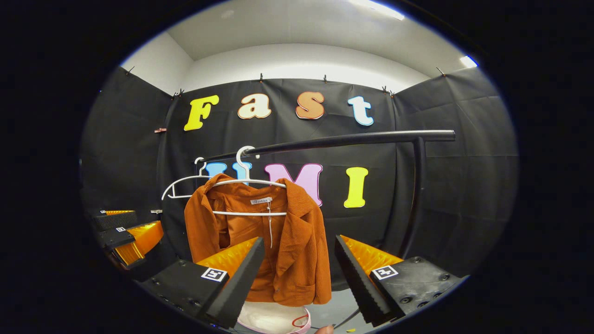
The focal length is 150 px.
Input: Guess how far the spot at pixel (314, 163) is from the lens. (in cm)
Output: Somewhere near 94.7 centimetres.
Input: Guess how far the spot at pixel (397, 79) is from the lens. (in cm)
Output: Somewhere near 127.0 centimetres.
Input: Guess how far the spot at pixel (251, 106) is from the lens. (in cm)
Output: Somewhere near 95.3 centimetres.
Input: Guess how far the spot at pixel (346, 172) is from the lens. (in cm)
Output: Somewhere near 96.1 centimetres.
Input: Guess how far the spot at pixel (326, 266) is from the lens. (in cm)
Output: Somewhere near 38.6 centimetres.
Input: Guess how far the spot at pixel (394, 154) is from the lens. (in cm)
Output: Somewhere near 102.4 centimetres.
